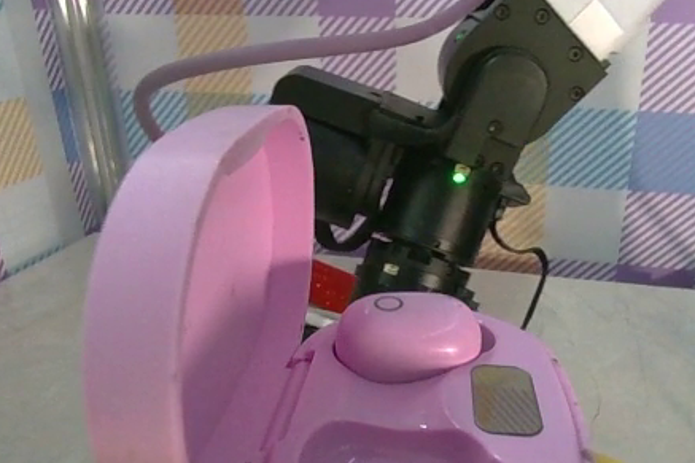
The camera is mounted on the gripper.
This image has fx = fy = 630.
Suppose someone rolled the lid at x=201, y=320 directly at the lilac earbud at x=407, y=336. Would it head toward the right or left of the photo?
right
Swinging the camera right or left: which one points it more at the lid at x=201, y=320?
left
